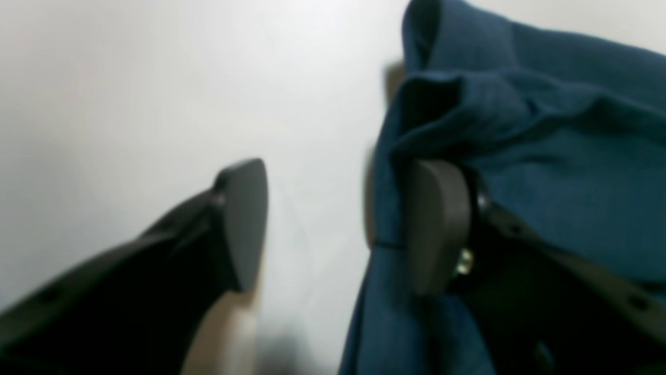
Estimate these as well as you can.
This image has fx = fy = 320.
Give me the direct distance from the spot at (590, 59) to the spot at (324, 298). In centimetres, please. Reply in plain English.
The 3D distance between the spot at (590, 59) and the spot at (324, 298) comes to 14.7 cm.

How distant is the spot at (81, 9) from the spot at (508, 185) (centimetres)? Reply in plain English.
A straight line from the spot at (508, 185) to the spot at (81, 9) would be 17.6 cm long.

Check: the spot at (322, 257) nearer than 20 cm to camera?
Yes.

Could you work out the distance between the spot at (576, 173) and the spot at (290, 221) (centimetres)? Reply in plain English.
The actual distance between the spot at (576, 173) and the spot at (290, 221) is close to 11.8 cm.

What depth would a depth sensor at the camera report for the spot at (508, 185) (centimetres)? Reply in plain English.
The distance between the lens and the spot at (508, 185) is 12.5 cm.

Range to the spot at (290, 221) (centimetres)? Reply in plain English.
From the lens, the spot at (290, 221) is about 13.2 cm away.

